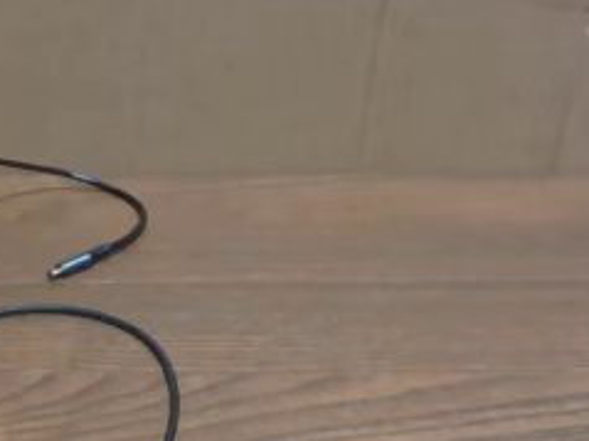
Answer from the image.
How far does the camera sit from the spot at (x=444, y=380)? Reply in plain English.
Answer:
Looks like 41.3 centimetres.
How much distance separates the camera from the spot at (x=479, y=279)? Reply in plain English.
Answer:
Roughly 51.0 centimetres from the viewpoint.
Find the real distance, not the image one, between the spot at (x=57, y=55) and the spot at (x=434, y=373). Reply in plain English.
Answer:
About 34.0 centimetres.
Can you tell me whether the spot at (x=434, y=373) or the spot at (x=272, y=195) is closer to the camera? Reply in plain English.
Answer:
The closer one is the spot at (x=434, y=373).
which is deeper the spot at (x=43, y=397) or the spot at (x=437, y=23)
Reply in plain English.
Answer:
That would be the spot at (x=437, y=23).
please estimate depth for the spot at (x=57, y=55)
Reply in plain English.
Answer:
Maybe 56.5 centimetres.
